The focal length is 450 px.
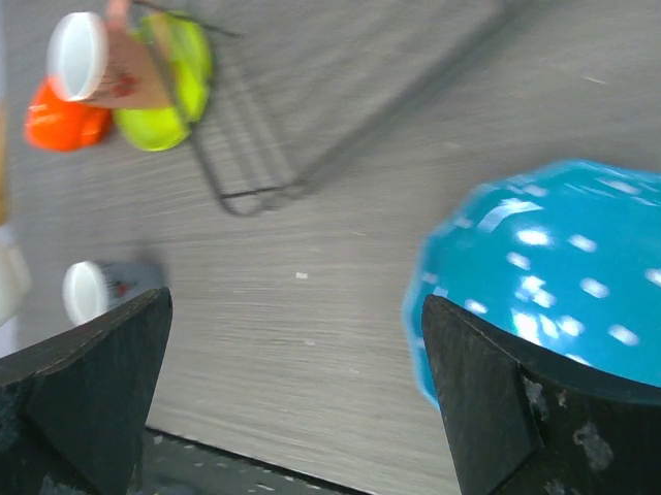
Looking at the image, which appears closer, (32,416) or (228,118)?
(32,416)

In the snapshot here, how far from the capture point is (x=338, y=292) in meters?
0.40

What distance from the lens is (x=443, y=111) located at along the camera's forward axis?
1.128ft

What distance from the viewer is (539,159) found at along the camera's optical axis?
1.027 feet

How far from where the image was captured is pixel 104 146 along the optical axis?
1.841ft

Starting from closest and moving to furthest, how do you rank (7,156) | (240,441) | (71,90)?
(71,90) < (240,441) < (7,156)

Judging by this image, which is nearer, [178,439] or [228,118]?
[228,118]

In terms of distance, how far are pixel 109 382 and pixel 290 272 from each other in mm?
322

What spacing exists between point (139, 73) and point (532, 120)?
13.93 inches

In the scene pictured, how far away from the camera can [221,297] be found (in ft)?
1.53

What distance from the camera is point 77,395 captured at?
8.5 cm

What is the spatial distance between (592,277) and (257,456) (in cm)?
35.2

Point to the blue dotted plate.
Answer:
(585, 268)

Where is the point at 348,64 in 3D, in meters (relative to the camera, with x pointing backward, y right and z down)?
(-0.380, 0.015, -0.156)

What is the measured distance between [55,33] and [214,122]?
0.36 meters

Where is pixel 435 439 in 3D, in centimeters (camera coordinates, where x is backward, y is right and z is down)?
(-35.8, 8.2, 15.3)

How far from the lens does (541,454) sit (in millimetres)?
77

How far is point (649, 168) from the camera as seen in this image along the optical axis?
283 millimetres
